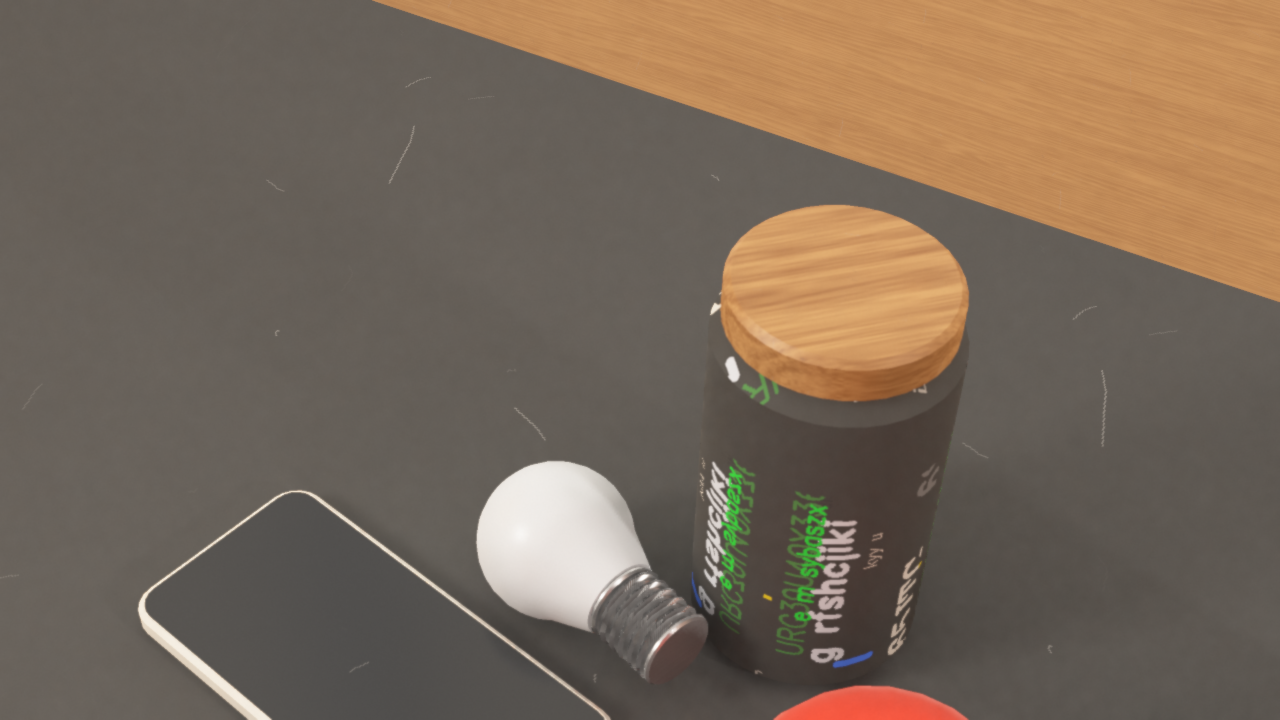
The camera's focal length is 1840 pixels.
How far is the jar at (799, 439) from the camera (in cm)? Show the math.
Physical size: about 6.8 cm
Edges: (702, 419), (944, 470)
Size in pixels = sqrt((944 - 702)^2 + (470 - 419)^2) = 247 px
Depth = focal length * physical size / size in pixels = 1840 * 6.8 / 247 = 50.7 cm
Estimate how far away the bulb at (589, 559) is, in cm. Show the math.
Physical size: about 7.7 cm
Edges: (487, 503), (707, 624)
Size in pixels = sqrt((707 - 487)^2 + (624 - 503)^2) = 251 px
Depth = focal length * physical size / size in pixels = 1840 * 7.7 / 251 = 56.4 cm
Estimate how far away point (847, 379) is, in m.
0.47
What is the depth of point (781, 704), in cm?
55.7
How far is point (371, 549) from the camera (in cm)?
58.5
